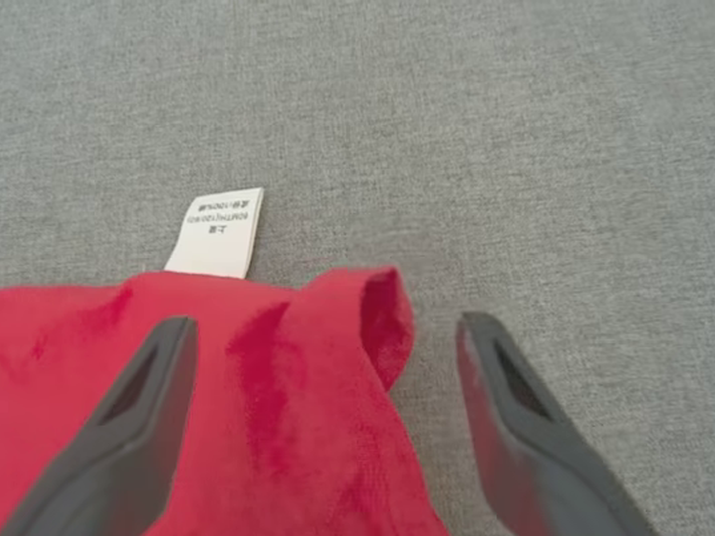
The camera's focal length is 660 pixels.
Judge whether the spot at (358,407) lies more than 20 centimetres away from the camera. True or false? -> False.
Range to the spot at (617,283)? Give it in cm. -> 19.5
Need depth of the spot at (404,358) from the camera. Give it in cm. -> 17.9
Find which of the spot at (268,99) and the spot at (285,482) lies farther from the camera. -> spot at (268,99)
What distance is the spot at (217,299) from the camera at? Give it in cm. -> 18.4
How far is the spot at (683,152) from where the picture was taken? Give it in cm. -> 21.2
